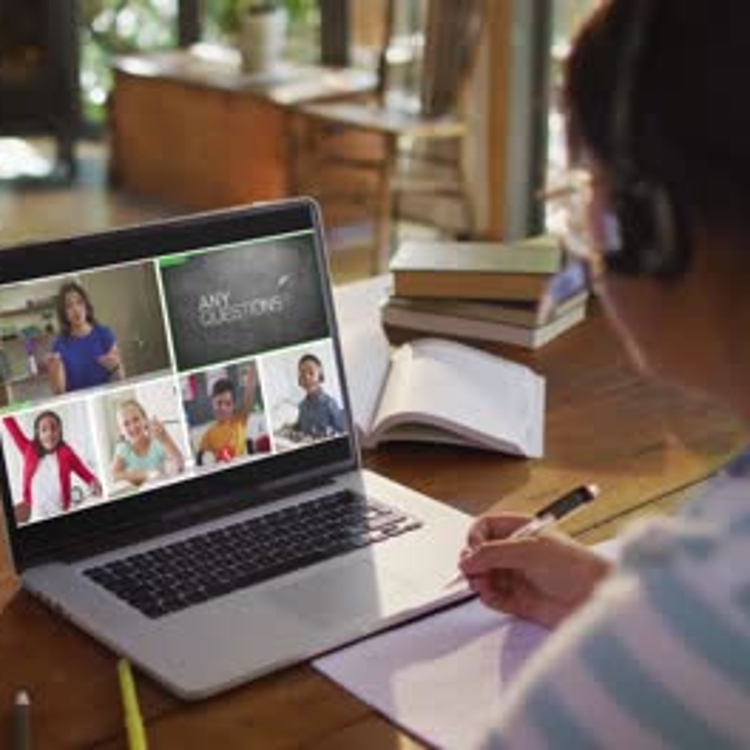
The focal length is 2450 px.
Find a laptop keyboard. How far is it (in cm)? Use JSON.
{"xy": [248, 552], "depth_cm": 183.0}
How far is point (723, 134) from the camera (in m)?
1.274
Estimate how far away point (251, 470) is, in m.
1.910
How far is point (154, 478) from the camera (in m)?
1.857
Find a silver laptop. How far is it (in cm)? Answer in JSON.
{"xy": [194, 450], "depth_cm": 187.9}
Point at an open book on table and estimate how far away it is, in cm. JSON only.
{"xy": [433, 384], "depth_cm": 212.3}
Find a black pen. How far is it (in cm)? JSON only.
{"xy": [549, 515], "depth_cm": 186.6}
